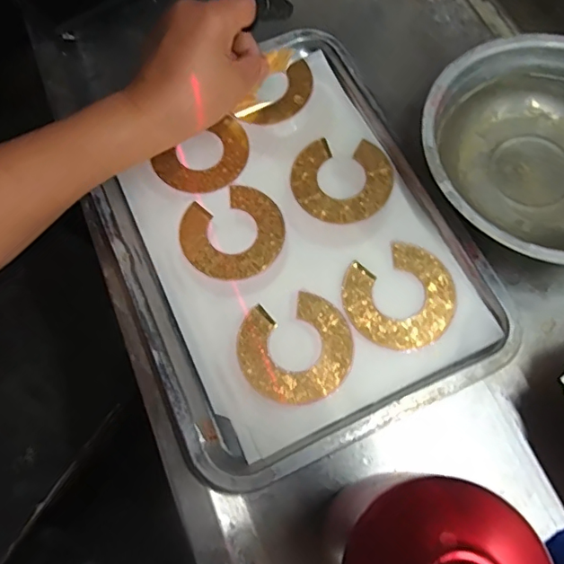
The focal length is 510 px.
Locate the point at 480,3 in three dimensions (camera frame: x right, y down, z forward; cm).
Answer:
(21.4, -30.1, 55.2)

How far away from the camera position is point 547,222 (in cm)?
41.6

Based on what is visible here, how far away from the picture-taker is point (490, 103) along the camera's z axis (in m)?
0.443

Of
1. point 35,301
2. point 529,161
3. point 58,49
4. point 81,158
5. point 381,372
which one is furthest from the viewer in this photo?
point 35,301

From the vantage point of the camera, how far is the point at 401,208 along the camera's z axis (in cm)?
41.8

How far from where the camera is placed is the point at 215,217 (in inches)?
16.74

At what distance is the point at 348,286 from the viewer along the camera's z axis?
0.399 m

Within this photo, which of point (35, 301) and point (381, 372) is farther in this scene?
point (35, 301)

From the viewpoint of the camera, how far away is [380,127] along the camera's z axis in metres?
0.449

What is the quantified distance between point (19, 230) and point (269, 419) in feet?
0.696

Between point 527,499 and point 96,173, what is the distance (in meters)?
0.367

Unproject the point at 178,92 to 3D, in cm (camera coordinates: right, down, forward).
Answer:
(-6.9, -12.5, 33.8)

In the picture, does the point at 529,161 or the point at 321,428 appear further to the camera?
the point at 529,161

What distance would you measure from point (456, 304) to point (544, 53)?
228 mm

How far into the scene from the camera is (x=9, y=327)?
0.854 meters

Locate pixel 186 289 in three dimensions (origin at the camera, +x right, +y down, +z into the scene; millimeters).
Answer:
(-73, 6, 393)

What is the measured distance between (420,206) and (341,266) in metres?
0.083

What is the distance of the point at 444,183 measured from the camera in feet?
1.235

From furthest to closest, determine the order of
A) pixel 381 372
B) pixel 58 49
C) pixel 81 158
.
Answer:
pixel 58 49 > pixel 381 372 > pixel 81 158

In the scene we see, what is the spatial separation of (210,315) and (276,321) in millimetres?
50

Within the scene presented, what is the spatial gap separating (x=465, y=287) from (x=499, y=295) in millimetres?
25

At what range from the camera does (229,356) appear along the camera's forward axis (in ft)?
1.243

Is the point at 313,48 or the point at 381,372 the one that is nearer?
the point at 381,372
